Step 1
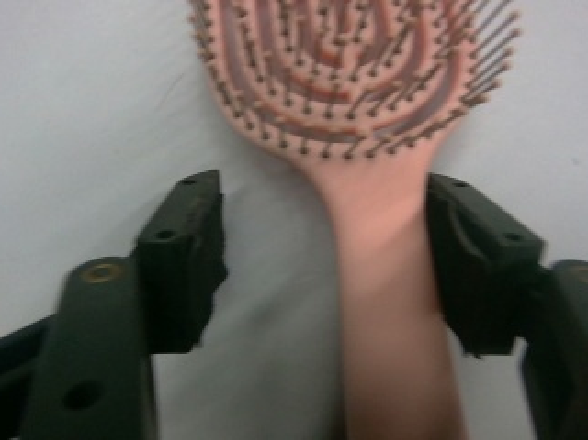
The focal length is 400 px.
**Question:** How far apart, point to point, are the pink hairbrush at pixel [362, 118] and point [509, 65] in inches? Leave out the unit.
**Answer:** 2.0

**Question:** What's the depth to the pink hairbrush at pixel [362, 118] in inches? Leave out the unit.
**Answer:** 3.8

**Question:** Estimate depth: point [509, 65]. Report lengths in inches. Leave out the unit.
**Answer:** 4.4

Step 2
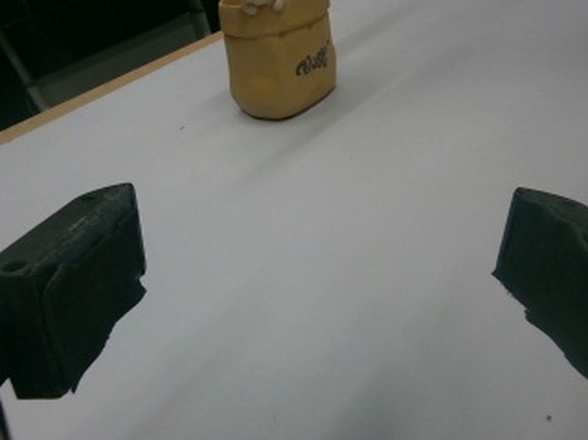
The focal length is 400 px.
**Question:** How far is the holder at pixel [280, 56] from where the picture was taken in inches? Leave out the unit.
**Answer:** 10.3

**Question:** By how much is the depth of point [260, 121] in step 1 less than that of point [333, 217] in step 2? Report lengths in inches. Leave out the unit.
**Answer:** 4.4

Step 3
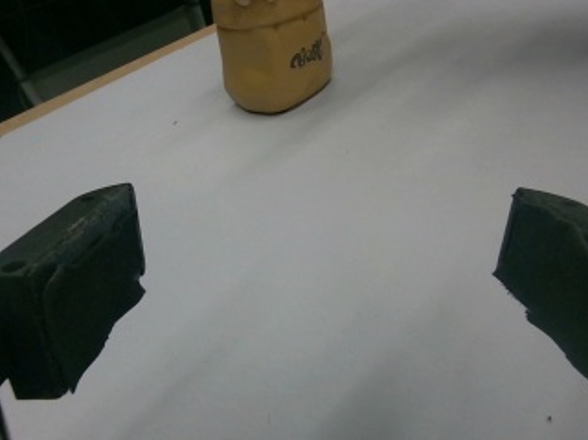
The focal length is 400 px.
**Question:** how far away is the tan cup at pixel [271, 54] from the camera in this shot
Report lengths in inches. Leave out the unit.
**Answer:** 10.2

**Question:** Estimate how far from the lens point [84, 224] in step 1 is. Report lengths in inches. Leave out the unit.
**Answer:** 4.3

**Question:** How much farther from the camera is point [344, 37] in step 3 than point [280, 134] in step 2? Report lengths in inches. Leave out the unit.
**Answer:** 3.9

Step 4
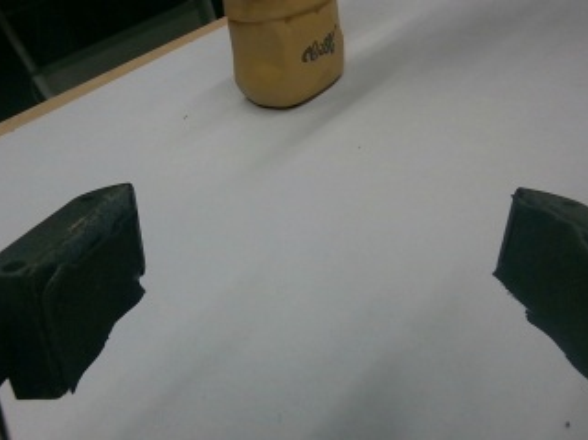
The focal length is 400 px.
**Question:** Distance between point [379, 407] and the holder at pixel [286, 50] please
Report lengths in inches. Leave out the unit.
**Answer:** 8.5

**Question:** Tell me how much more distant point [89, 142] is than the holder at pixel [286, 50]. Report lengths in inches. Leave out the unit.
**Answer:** 2.1

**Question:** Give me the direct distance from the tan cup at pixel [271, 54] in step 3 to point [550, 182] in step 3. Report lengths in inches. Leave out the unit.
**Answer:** 7.0

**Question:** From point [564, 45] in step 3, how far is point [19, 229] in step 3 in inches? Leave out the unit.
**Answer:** 15.6

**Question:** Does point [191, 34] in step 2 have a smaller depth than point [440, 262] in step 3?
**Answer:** No

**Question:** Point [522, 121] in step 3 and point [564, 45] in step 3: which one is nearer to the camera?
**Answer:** point [522, 121] in step 3

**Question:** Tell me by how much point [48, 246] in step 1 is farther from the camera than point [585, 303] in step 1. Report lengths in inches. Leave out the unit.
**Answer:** 1.8

